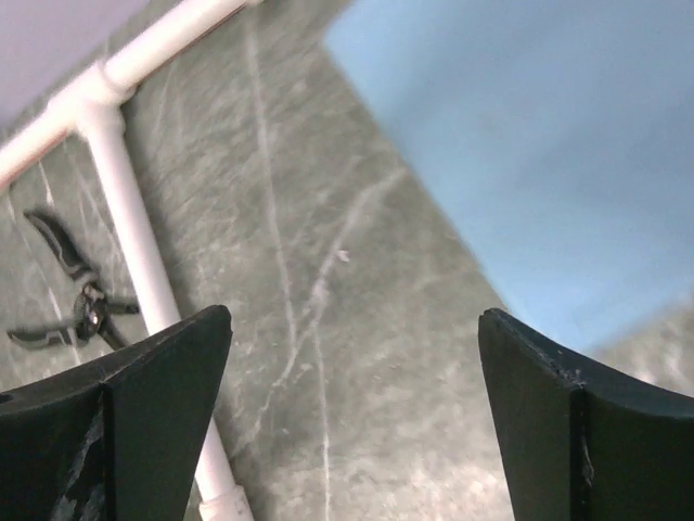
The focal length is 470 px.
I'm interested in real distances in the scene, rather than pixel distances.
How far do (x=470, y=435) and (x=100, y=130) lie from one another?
0.354 m

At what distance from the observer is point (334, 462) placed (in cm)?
33.5

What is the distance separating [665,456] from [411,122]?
184 mm

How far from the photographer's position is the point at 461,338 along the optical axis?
0.956ft

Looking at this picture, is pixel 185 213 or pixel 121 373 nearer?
pixel 121 373

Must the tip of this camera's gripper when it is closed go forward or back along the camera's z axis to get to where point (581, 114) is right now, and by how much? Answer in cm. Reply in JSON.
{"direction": "forward", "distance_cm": 4.5}

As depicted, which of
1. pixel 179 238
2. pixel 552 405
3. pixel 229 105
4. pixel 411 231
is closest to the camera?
pixel 552 405

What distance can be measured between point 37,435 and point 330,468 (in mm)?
299

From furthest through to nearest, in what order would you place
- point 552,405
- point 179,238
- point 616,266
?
point 179,238 → point 616,266 → point 552,405

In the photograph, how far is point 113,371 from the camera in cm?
9.3

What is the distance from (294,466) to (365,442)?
64 millimetres

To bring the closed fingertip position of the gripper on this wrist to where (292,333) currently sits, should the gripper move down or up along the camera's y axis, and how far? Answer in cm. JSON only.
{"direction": "down", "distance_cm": 3.5}

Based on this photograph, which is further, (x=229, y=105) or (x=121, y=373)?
(x=229, y=105)

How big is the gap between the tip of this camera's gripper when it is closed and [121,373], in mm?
74

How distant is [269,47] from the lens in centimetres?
33.8

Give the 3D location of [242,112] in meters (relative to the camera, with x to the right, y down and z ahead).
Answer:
(-0.077, -0.110, 0.352)

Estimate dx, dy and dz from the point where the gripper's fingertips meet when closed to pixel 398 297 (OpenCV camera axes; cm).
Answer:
(3.1, 0.6, 15.8)

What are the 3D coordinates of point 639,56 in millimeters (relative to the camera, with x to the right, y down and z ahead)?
(123, -86, 190)

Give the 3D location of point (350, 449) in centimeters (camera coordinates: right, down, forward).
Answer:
(0.3, 13.2, 33.0)

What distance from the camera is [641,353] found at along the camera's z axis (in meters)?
0.249

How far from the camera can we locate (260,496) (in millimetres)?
365

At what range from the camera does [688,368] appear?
24.0 cm

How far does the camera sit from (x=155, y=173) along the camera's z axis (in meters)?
0.392

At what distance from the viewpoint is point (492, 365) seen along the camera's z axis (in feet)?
0.422

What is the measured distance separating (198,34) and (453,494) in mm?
364

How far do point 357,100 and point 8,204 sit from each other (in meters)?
0.381

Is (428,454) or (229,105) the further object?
(229,105)
